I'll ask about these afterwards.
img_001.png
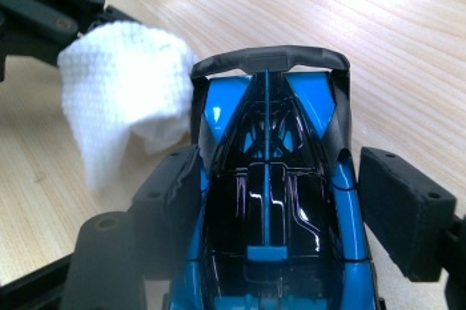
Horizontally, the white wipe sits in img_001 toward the left.
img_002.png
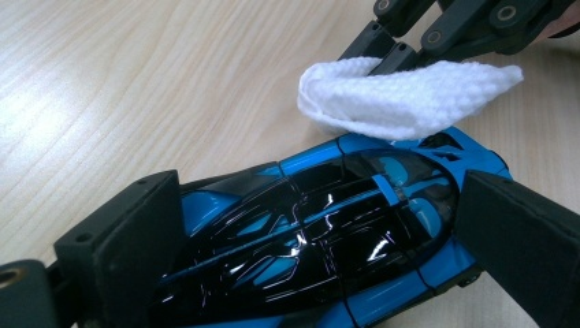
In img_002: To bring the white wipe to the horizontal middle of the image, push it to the left.
